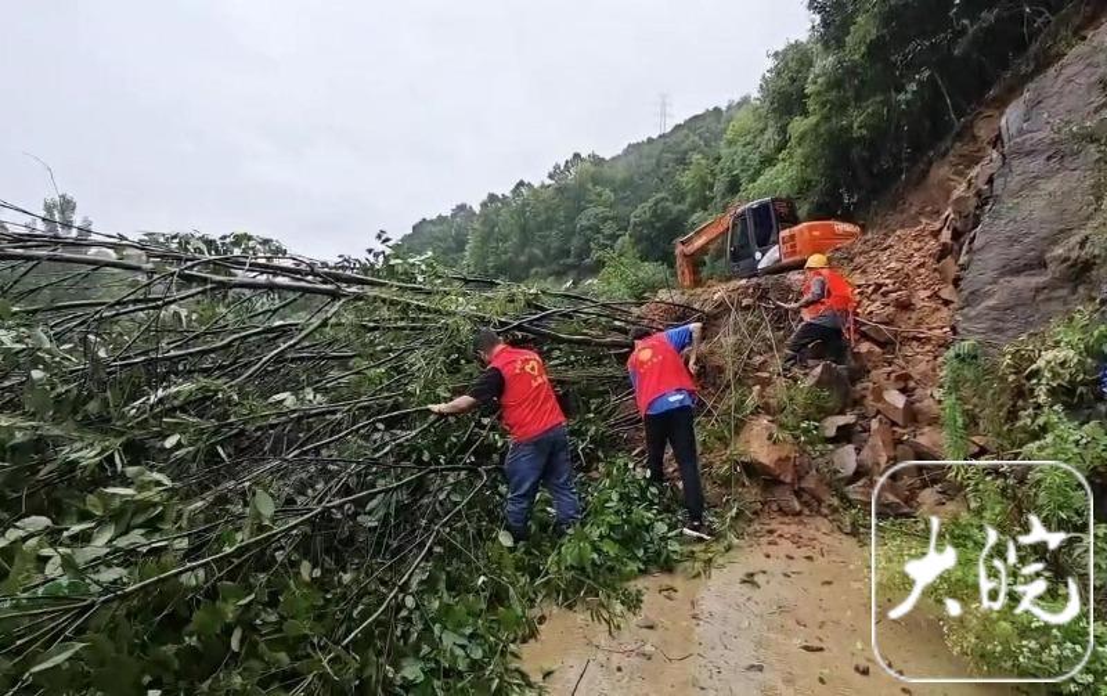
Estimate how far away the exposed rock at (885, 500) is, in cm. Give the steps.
Edges: (844, 490), (913, 512)
True size: about 36.7 cm
Size in pixels = sqrt((913 - 844)^2 + (512 - 490)^2) = 72 px
Focal length: about 660 px
Depth = focal length * true size / size in pixels = 660 * 36.7 / 72 = 336.4 cm
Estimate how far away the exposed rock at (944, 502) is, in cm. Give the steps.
Edges: (916, 501), (965, 506)
True size: about 24.4 cm
Size in pixels = sqrt((965 - 916)^2 + (506 - 501)^2) = 49 px
Depth = focal length * true size / size in pixels = 660 * 24.4 / 49 = 328.7 cm
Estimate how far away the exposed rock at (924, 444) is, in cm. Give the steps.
Edges: (909, 442), (945, 442)
True size: about 19.7 cm
Size in pixels = 945 - 909 = 36 px
Depth = focal length * true size / size in pixels = 660 * 19.7 / 36 = 361.2 cm
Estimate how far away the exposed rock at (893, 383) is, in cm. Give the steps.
Edges: (869, 379), (911, 379)
True size: about 27.2 cm
Size in pixels = 911 - 869 = 42 px
Depth = focal length * true size / size in pixels = 660 * 27.2 / 42 = 427.4 cm
